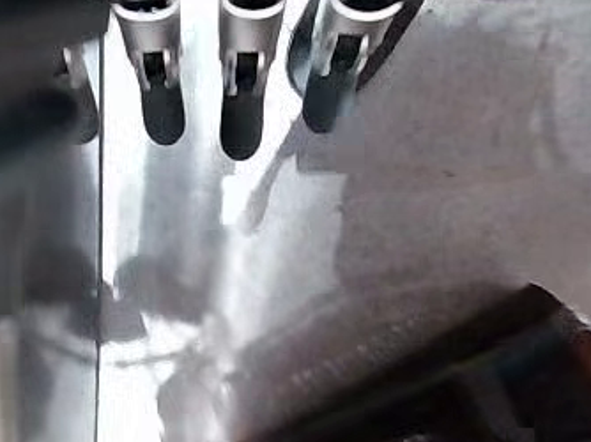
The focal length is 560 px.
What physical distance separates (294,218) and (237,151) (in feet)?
1.15

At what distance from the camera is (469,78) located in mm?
542

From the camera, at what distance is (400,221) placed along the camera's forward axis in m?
0.57

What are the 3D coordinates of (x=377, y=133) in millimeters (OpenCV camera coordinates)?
(68, -75, 534)

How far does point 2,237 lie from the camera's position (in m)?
0.06

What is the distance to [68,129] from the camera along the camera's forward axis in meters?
0.07

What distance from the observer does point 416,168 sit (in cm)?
55.9

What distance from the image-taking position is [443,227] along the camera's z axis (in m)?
0.58

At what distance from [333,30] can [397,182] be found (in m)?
0.41

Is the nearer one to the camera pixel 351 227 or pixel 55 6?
pixel 55 6

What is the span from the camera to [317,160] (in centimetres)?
52.8

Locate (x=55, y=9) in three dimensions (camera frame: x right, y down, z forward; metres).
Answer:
(-0.025, -0.022, 0.057)

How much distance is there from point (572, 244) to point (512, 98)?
0.15 metres

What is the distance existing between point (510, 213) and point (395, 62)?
0.18 m

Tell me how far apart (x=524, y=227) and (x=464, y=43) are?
0.18 metres

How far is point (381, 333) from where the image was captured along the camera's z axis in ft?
1.99

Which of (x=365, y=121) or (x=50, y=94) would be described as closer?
(x=50, y=94)

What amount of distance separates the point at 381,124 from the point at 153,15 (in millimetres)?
401

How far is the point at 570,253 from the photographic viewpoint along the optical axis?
1.948 feet

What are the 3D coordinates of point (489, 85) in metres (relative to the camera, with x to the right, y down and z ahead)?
(0.160, -0.113, 0.550)

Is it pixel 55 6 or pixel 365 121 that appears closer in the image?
pixel 55 6
